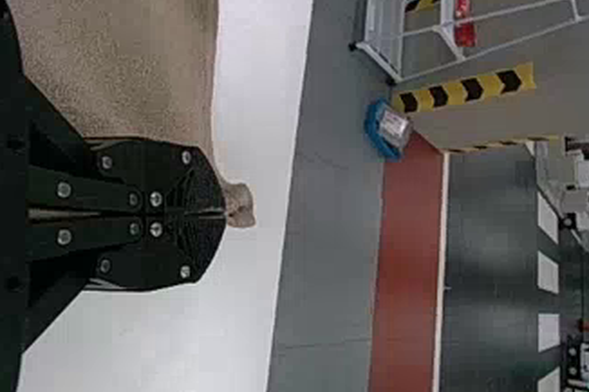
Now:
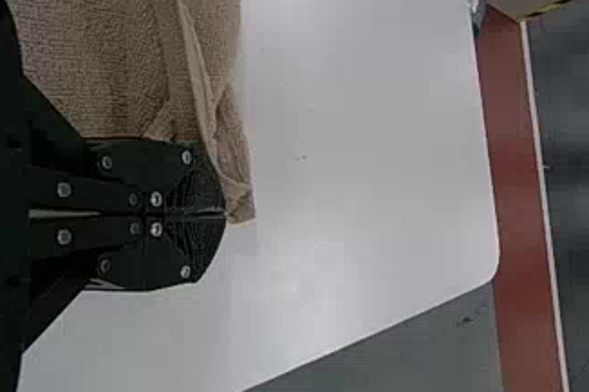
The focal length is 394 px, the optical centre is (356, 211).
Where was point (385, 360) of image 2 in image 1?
out of view
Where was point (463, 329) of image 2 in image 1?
out of view
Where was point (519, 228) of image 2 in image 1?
[408, 344]
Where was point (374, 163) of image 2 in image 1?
[91, 333]
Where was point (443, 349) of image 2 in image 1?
out of view
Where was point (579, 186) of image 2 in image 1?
[475, 310]
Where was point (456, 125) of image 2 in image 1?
[235, 290]
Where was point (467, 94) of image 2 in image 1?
[261, 258]
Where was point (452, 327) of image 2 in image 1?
out of view
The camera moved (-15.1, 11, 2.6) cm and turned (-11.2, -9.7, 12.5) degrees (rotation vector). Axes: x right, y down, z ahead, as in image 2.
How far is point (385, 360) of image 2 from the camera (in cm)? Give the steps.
Same point in image 1: out of view, so can't triangulate
Estimated depth: about 149.2 cm
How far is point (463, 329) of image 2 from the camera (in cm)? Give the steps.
Same point in image 1: out of view, so can't triangulate
Estimated depth: about 187.7 cm
